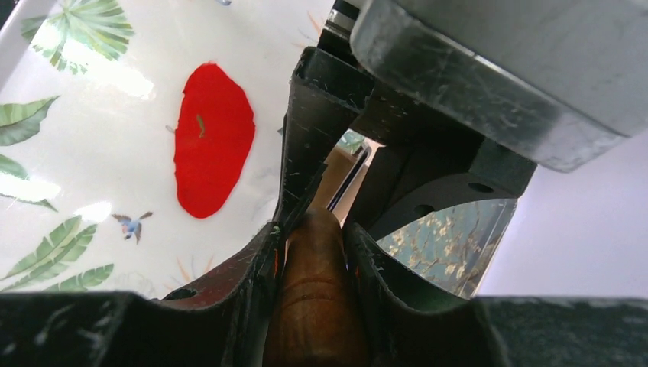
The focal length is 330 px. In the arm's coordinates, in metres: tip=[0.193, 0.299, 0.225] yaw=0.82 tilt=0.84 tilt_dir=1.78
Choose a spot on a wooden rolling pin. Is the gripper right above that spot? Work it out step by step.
Wooden rolling pin: at (315, 336)
Spot straight below the gripper: (315, 231)
Offset right in the image ≈ -0.030 m
Offset up in the image ≈ -0.010 m
Image right, in the arm's axes = (cos(yaw), sin(yaw)) = (cos(0.82), sin(0.82)) = (0.682, 0.731)
Image up, in the arm's axes = (-sin(yaw), cos(yaw)) = (-0.731, 0.682)
Move = offset right * image right + offset up * image up = -0.030 * (0.682, 0.731) + (-0.010) * (-0.731, 0.682) = (-0.013, -0.029) m
Target = tip + move = (0.193, 0.299) + (-0.013, -0.029) = (0.180, 0.270) m
Distance to move = sqrt((-0.013)^2 + (-0.029)^2) = 0.032 m
Lined up (within 0.02 m)? 0.032 >= 0.02, so no
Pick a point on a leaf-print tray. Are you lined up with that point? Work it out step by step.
Leaf-print tray: at (102, 56)
Spot straight below the gripper: (315, 231)
Offset right in the image ≈ -0.072 m
Offset up in the image ≈ 0.095 m
Image right, in the arm's axes = (cos(yaw), sin(yaw)) = (cos(0.82), sin(0.82)) = (0.682, 0.731)
Image up, in the arm's axes = (-sin(yaw), cos(yaw)) = (-0.731, 0.682)
Move = offset right * image right + offset up * image up = -0.072 * (0.682, 0.731) + 0.095 * (-0.731, 0.682) = (-0.119, 0.012) m
Target = tip + move = (0.193, 0.299) + (-0.119, 0.012) = (0.074, 0.311) m
Distance to move = sqrt((-0.119)^2 + 0.012^2) = 0.120 m
Lined up (within 0.02 m)? 0.120 >= 0.02, so no
